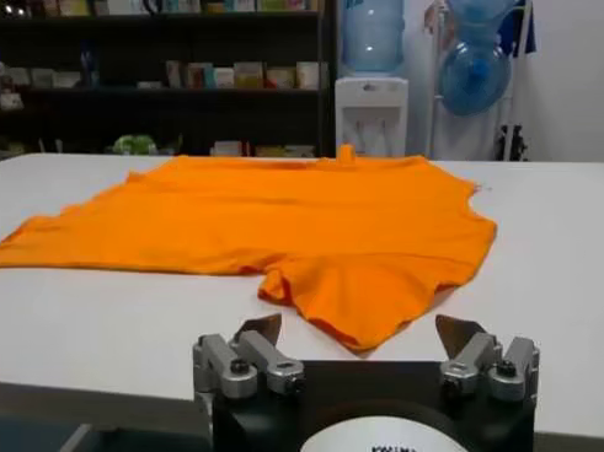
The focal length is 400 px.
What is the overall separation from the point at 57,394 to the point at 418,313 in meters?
0.252

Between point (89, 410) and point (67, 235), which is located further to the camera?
point (67, 235)

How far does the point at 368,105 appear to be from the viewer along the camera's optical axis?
1640mm

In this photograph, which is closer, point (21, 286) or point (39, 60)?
point (21, 286)

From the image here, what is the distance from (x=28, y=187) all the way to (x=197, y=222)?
14.52 inches

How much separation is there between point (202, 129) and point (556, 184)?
1.951 meters

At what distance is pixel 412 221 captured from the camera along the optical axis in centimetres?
47.8

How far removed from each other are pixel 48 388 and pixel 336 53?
1942mm

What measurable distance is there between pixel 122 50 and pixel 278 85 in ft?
2.906

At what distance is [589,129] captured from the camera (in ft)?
5.910

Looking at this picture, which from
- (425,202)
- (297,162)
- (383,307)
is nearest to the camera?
(383,307)

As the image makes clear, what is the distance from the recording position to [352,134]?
1719 millimetres

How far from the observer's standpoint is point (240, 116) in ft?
7.098

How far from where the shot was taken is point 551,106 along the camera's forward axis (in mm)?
1806

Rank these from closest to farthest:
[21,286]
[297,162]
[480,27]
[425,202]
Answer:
[21,286]
[425,202]
[297,162]
[480,27]

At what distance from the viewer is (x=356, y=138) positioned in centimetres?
172.7

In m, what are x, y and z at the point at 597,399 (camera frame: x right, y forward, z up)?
(0.175, 0.221, -0.103)

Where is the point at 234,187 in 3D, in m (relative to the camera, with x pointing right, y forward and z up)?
(-0.103, 0.639, 0.060)

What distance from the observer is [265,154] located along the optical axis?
6.921ft

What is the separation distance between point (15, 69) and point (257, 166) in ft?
7.385

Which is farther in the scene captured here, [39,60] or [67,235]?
[39,60]

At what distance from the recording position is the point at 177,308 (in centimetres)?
34.0

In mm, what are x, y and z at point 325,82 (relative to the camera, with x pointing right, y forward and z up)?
(111, 1853, 660)
